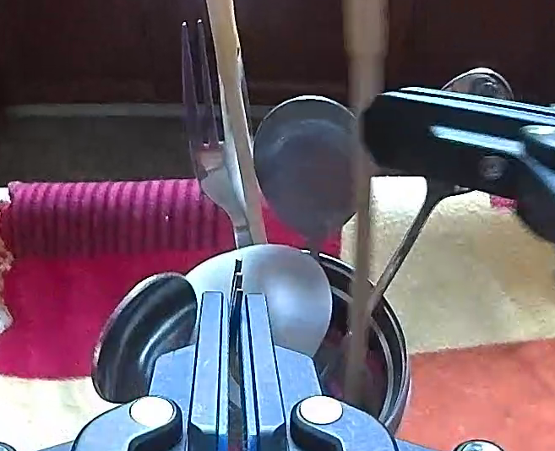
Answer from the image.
Prompt: I'm trying to tell which is farther from the camera, the spot at [476, 107] or the wooden chopstick located at [223, 40].
Response: the wooden chopstick located at [223, 40]

Prompt: I'm trying to tell which is farther from the camera, the spot at [546, 95] or the spot at [212, 140].
Response: the spot at [546, 95]

Prompt: I'm trying to tell which is farther from the camera, the spot at [175, 29] or the spot at [357, 285].
Response: the spot at [175, 29]

Prompt: I'm trying to tell which is farther from the camera, the spot at [129, 338] or the steel cup located at [392, 353].
Response: the steel cup located at [392, 353]

Prompt: I'm trying to tell which is farther from the camera, the spot at [342, 81] or the fork located at [202, 108].
Response: the spot at [342, 81]

Prompt: How far is the spot at [342, 81] located from the steel cup located at [392, 353]? Round it.
Response: 0.91 metres

